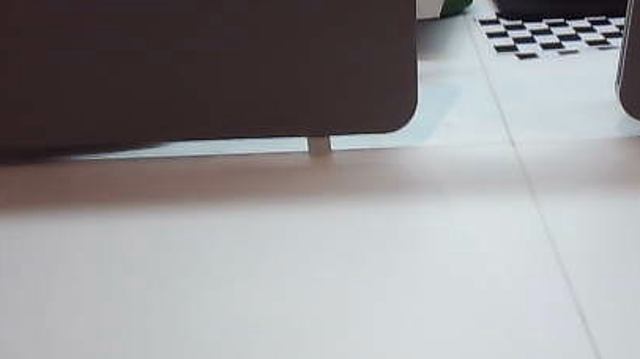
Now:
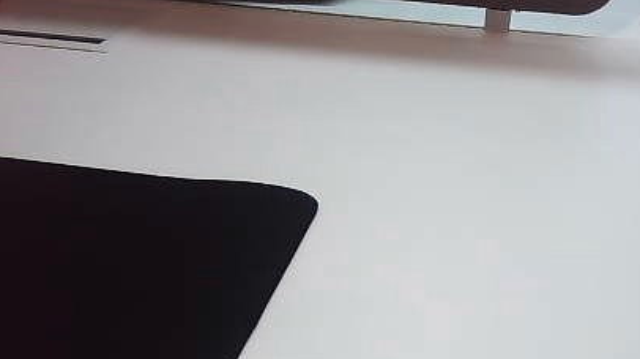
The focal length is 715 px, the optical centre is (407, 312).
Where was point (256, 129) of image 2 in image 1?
[112, 310]
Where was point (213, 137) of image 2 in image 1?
[73, 328]
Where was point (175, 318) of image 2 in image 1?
out of view
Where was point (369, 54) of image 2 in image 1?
[208, 201]
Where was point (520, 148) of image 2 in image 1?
[353, 287]
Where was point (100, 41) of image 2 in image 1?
out of view
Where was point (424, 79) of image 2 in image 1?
[261, 222]
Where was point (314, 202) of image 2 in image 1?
out of view
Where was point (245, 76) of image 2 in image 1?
[93, 248]
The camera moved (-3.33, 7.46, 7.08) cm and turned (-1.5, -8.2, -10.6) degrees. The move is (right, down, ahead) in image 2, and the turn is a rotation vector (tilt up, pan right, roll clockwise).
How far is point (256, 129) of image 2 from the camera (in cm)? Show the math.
Match in image 1: (112, 310)
Lens distortion: small
Corrected for the turn = (112, 310) rotated by (1.5, 8.2, 10.6) degrees = (232, 249)
Parallax in y = 249 - 129 = 120 px
Pixels from centre = 249 - 312 = -63 px
Depth = (focal length * move down - pixels from centre * move ahead) / parallax = (715 * 7.46 - (-63) * 7.08) / 120 = (5333.9 - (-446.04)) / 120 = 5779.94 / 120 = 48.2 cm
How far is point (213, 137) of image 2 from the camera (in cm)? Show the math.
Match in image 1: (73, 328)
Lens distortion: small
Corrected for the turn = (73, 328) rotated by (1.5, 8.2, 10.6) degrees = (194, 260)
Parallax in y = 260 - 137 = 123 px
Pixels from centre = 260 - 312 = -52 px
Depth = (focal length * move down - pixels from centre * move ahead) / parallax = (715 * 7.46 - (-52) * 7.08) / 123 = (5333.9 - (-368.16)) / 123 = 5702.06 / 123 = 46.4 cm
